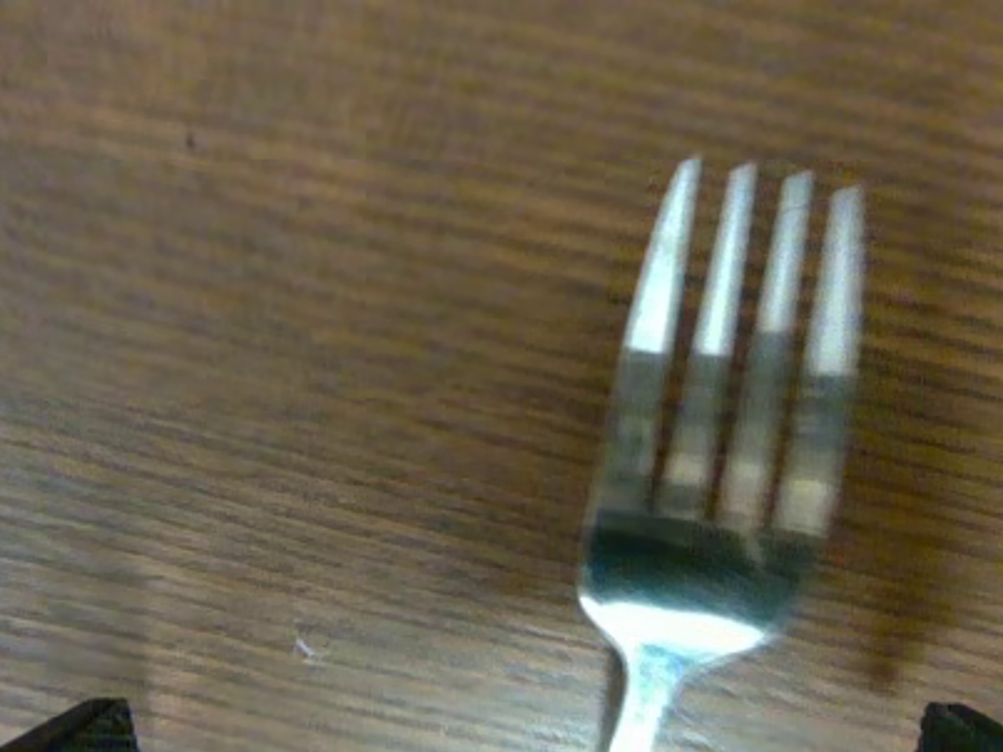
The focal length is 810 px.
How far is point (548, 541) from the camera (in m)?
0.102
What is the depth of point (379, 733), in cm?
10.4
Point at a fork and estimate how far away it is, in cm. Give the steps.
Pixel: (693, 568)
Edge pixels: (587, 513), (814, 558)
Size in pixels = sqrt((814 - 587)^2 + (558 - 513)^2) = 231 px
True size ≈ 3.0 cm
Depth = focal length * true size / size in pixels = 810 * 3.0 / 231 = 10.5 cm
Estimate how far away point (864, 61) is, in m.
0.096
